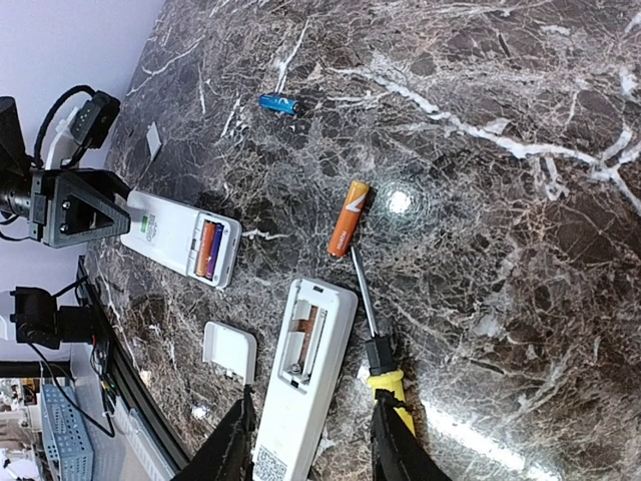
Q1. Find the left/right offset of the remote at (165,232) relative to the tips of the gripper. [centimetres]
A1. Estimate: 12.4 centimetres to the left.

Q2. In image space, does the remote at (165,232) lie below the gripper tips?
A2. No.

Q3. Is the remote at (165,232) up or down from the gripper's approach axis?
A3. It's down.

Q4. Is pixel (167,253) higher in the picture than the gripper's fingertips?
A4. Yes.

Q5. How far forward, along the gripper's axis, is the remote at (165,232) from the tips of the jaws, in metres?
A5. 0.188 metres ahead.

